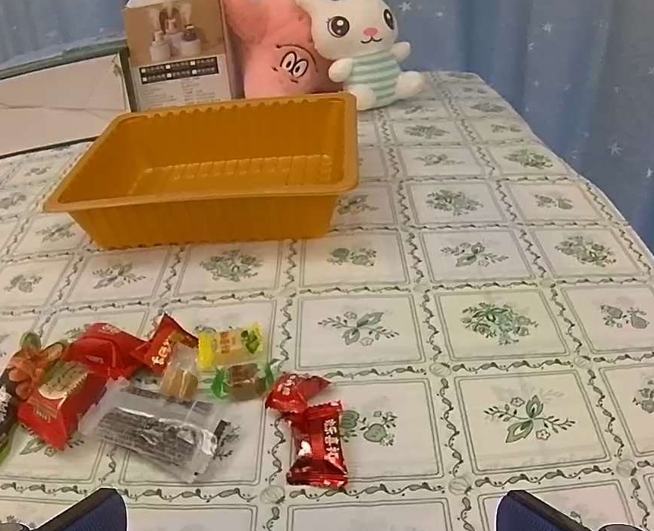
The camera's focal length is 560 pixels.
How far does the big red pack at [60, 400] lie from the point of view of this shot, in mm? 316 millimeters
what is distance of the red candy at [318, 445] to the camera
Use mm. 296 millimeters
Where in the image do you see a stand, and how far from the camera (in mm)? I don't see any stand in this image.
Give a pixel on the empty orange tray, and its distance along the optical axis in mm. [200, 218], 473 millimeters
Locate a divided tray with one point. I don't see the divided tray anywhere in the frame.
